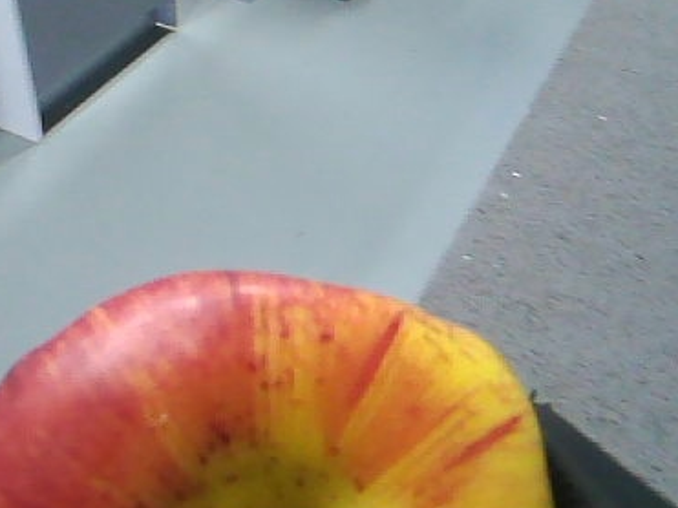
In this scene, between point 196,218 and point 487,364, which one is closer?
point 487,364

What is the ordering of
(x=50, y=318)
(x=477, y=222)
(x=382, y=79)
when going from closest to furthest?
1. (x=477, y=222)
2. (x=50, y=318)
3. (x=382, y=79)

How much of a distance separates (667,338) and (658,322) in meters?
0.01

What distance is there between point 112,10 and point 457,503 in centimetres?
227.6

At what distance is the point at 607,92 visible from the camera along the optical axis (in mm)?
886

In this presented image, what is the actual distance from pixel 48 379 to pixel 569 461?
0.05 meters

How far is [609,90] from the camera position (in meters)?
0.89

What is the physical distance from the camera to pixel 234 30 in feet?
8.23

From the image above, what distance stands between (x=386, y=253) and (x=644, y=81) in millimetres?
1035

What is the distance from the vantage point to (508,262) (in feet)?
2.31

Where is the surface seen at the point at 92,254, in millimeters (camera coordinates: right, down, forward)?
(-509, 2, 1828)

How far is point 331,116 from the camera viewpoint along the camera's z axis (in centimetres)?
224.6

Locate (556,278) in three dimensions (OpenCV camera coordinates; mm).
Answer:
(162, 18, 692)

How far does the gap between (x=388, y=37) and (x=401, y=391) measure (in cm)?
252.5

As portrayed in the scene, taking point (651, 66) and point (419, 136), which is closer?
point (651, 66)

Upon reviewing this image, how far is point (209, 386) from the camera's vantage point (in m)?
0.09

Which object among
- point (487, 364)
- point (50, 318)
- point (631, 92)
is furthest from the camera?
point (50, 318)

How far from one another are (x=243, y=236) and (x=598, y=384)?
1346 mm

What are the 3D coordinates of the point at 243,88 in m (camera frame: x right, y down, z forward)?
(-0.245, -0.427, 2.305)

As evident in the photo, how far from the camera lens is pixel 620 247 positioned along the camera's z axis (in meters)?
0.72

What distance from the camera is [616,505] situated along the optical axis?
8.9cm

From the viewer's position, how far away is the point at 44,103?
2.07 m

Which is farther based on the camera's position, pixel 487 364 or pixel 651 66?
pixel 651 66
